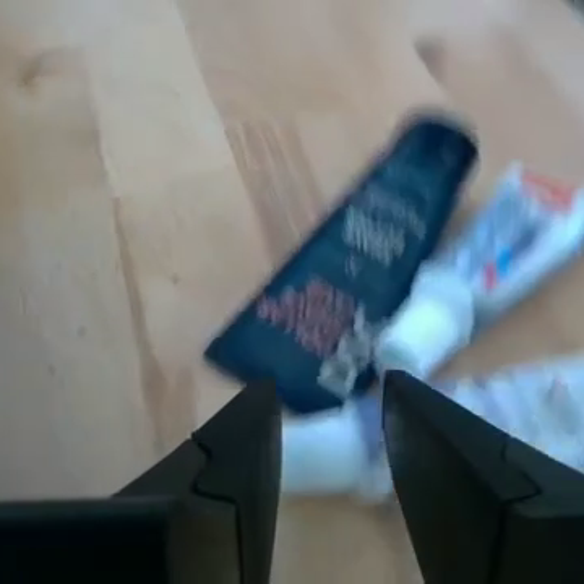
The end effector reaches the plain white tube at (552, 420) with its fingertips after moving 60 millimeters right, 20 millimeters down and 19 millimeters forward.
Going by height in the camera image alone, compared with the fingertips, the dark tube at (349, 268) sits higher.
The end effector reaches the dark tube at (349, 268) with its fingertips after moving 10 millimeters right, 12 millimeters up and 49 millimeters forward.
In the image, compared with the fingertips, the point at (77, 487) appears lower.
